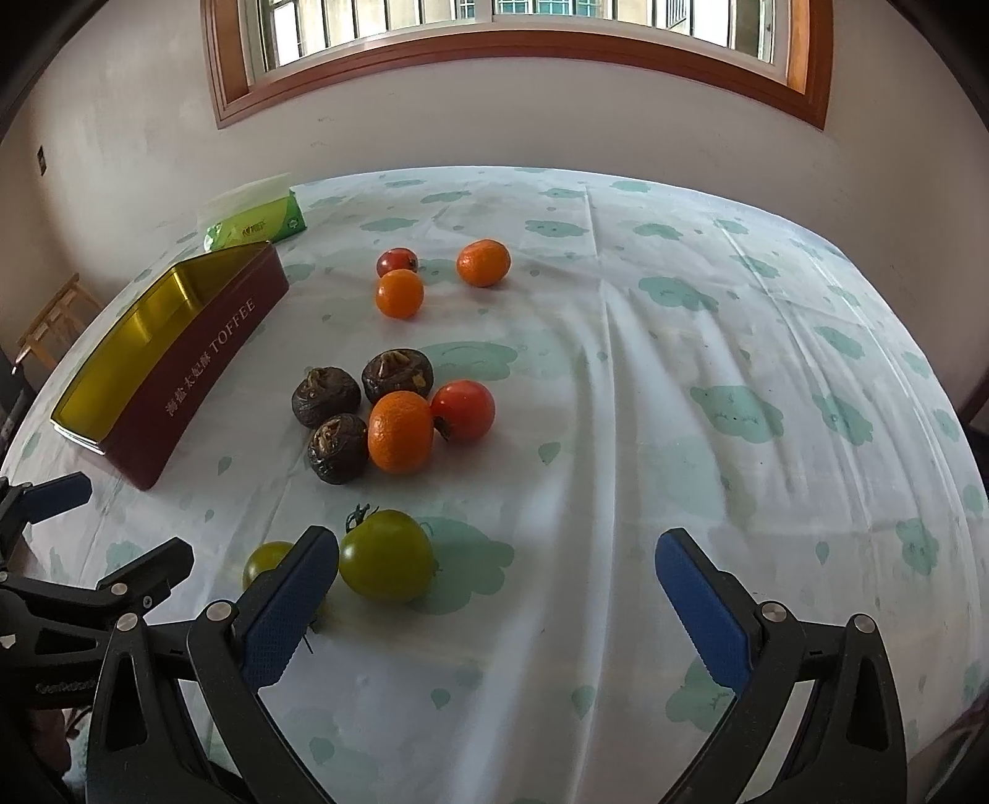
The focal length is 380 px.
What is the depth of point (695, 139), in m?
0.555
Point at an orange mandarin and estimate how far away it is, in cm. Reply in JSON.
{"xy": [400, 433], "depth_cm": 15.8}
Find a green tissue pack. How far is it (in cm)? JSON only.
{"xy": [259, 225], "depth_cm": 36.0}
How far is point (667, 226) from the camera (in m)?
0.374
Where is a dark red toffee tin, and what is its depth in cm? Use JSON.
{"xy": [204, 365], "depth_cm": 21.6}
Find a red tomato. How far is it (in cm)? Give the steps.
Position in the image: (464, 409)
Edge pixels: (462, 380), (462, 444)
Size in pixels = 444 - 380 = 64 px
Actual size ≈ 3.1 cm
Depth = focal length · actual size / size in pixels = 380 · 3.1 / 64 = 18.4 cm
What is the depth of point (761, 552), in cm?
14.4
